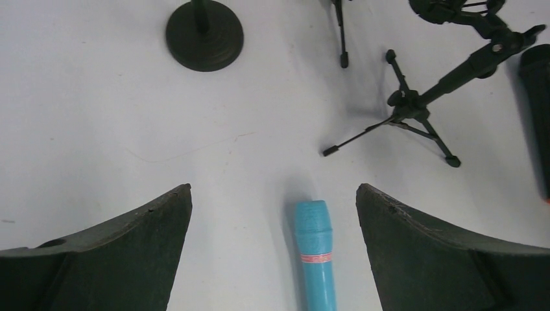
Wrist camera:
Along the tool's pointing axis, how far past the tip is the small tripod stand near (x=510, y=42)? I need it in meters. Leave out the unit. 0.126
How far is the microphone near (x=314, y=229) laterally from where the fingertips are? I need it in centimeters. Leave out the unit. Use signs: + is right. +4.4
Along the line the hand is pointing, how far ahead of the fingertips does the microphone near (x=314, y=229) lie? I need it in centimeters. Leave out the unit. 5.9
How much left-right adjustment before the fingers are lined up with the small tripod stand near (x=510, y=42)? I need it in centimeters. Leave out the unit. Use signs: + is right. +18.5
